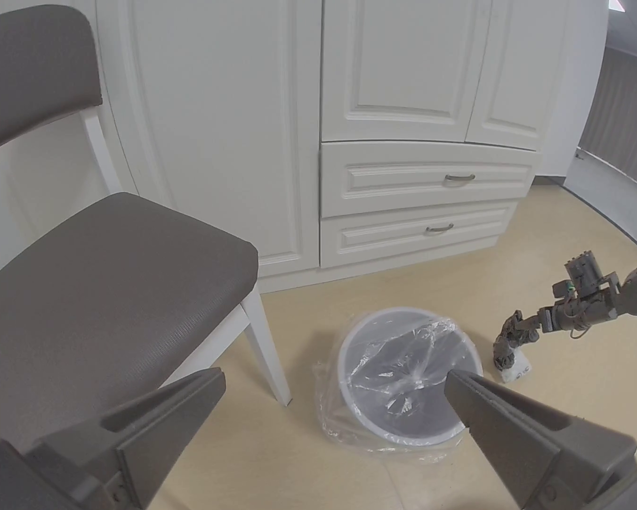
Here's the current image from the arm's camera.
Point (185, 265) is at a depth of 0.214 metres.
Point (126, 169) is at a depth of 0.407 metres.
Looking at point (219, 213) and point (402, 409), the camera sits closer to point (402, 409).
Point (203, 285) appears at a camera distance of 0.197 metres.
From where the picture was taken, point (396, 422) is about 0.363 metres away.
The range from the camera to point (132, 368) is 0.137 metres.
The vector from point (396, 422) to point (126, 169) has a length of 0.704 metres.
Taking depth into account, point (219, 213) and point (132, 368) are 0.441 metres apart.
